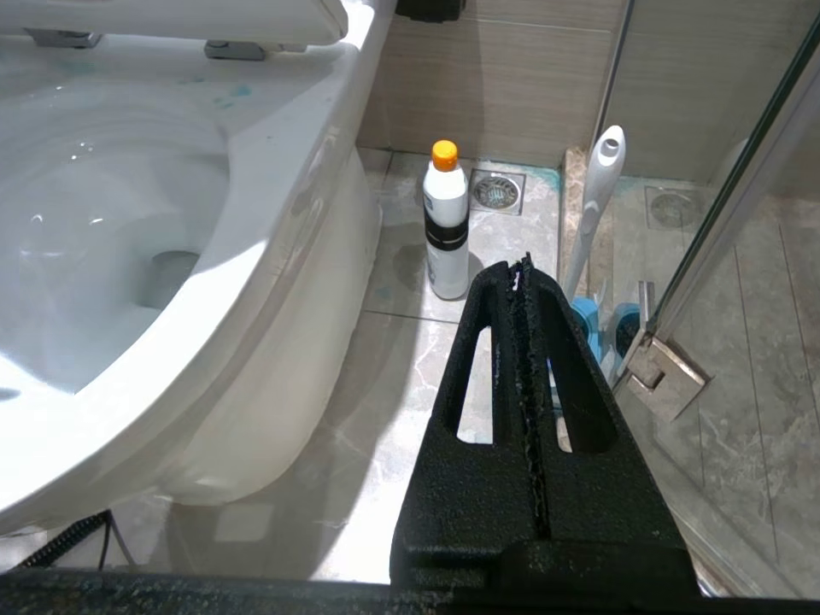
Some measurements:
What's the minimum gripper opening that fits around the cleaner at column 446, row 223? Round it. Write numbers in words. Six centimetres.
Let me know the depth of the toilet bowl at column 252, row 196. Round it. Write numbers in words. Forty-six centimetres.
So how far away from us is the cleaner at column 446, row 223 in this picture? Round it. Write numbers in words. Seventy-five centimetres.
